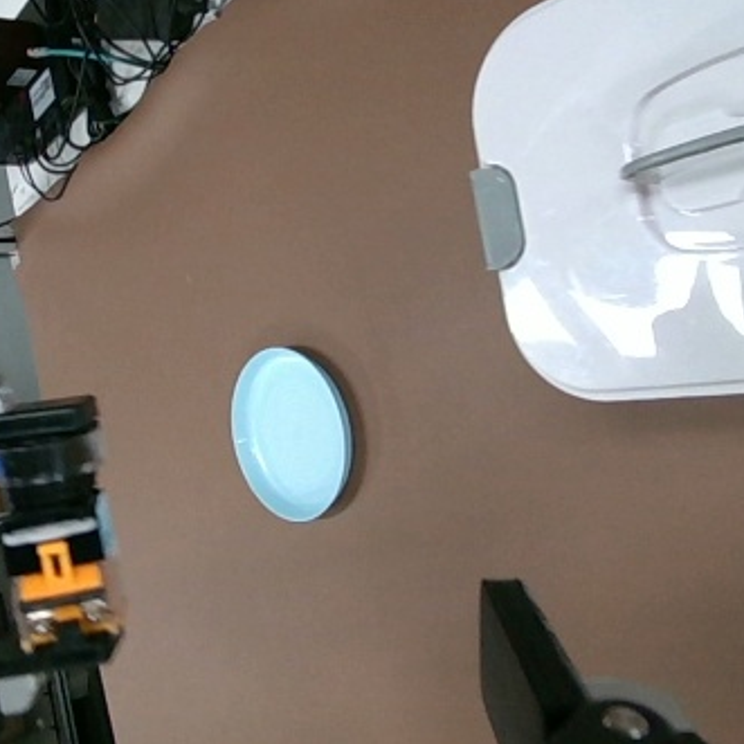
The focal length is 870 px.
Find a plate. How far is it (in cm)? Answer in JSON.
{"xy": [288, 407], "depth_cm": 92.0}
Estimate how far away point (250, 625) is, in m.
1.007
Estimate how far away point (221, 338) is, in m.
1.024
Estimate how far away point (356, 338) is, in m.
0.853
